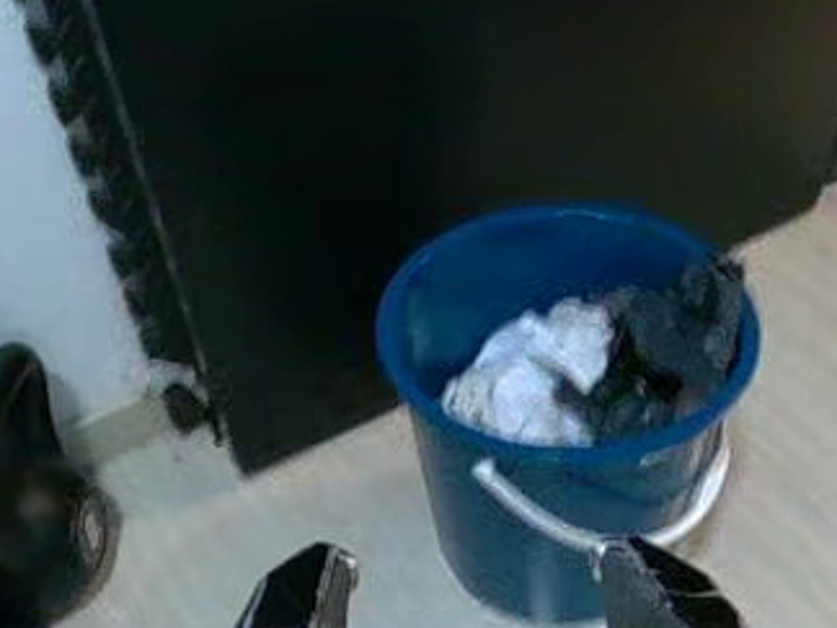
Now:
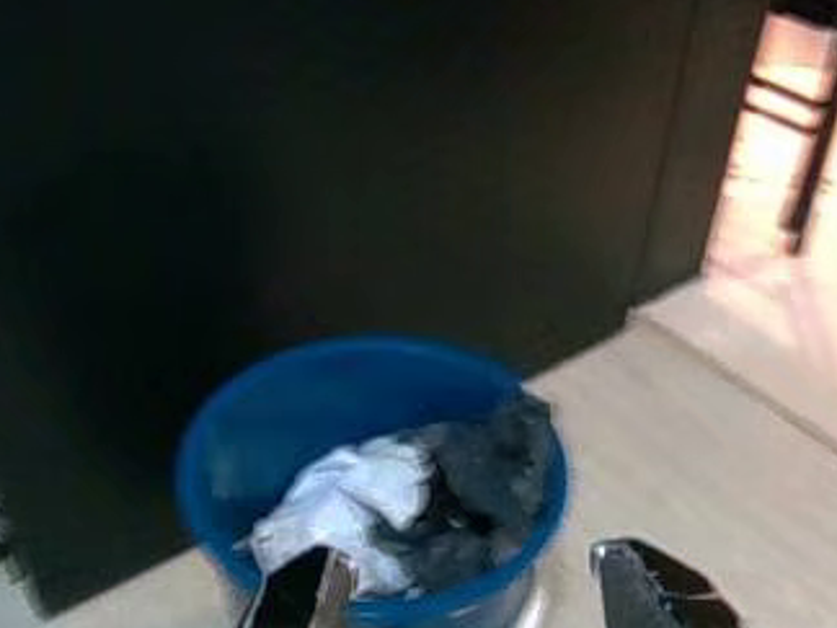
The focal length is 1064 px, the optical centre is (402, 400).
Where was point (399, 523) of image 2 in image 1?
[584, 386]
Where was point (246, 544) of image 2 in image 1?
[439, 404]
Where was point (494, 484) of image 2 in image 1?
[681, 345]
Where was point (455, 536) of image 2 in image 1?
[639, 399]
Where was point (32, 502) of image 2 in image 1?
[232, 369]
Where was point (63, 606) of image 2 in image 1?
[262, 465]
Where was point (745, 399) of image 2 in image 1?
out of view
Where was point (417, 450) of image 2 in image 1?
[604, 315]
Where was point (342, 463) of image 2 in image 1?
[527, 330]
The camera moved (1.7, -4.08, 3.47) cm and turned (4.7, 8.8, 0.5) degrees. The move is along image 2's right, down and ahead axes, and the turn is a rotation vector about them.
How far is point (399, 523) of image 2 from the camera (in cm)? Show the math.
Match in image 1: (584, 386)
Lens distortion: small
With the camera's turn undone = (584, 386) rotated by (-4.7, -8.8, -0.5) degrees = (419, 472)
Parallax in y = 472 - 523 = -51 px
Pixels from centre = 472 - 400 = 72 px
Depth = (focal length × move down - pixels from centre × move ahead) / parallax = (1064 × (-4.08) - 72 × 3.47) / (-51) = (-4341.12 - 249.84) / (-51) = -4590.96 / (-51) = 90.0 cm
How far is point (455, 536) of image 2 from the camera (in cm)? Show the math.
Match in image 1: (639, 399)
Lens distortion: small
With the camera's turn undone = (639, 399) rotated by (-4.7, -8.8, -0.5) degrees = (473, 484)
Parallax in y = 484 - 536 = -52 px
Pixels from centre = 484 - 400 = 84 px
Depth = (focal length × move down - pixels from centre × move ahead) / parallax = (1064 × (-4.08) - 84 × 3.47) / (-52) = (-4341.12 - 291.48) / (-52) = -4632.6 / (-52) = 89.1 cm
